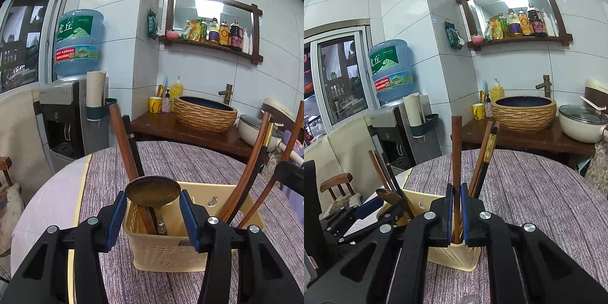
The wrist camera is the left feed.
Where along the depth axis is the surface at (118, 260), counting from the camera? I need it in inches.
Roughly 7.4 in.

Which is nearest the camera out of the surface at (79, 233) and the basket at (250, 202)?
The surface at (79, 233).

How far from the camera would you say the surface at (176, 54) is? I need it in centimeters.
Roughly 87.9 cm.

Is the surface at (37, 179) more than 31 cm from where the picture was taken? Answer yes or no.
Yes.

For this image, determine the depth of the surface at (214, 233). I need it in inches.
Roughly 2.5 in.

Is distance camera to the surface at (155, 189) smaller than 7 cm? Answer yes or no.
No.

